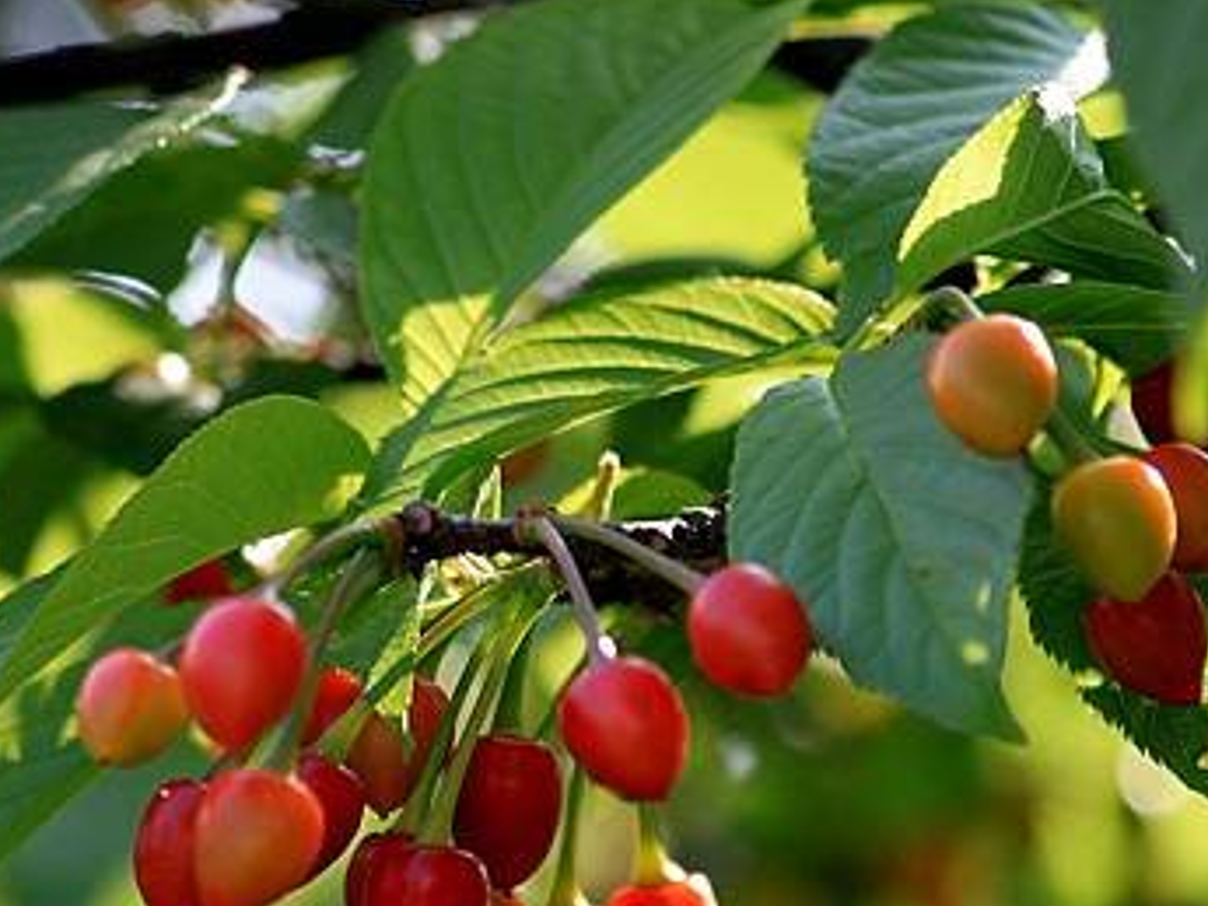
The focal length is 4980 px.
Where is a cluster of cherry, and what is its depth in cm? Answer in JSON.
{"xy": [449, 788], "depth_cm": 49.1}
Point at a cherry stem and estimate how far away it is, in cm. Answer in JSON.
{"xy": [572, 589], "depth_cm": 46.7}
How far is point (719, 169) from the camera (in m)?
0.69
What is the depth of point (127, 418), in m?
0.65
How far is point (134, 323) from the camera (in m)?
0.67
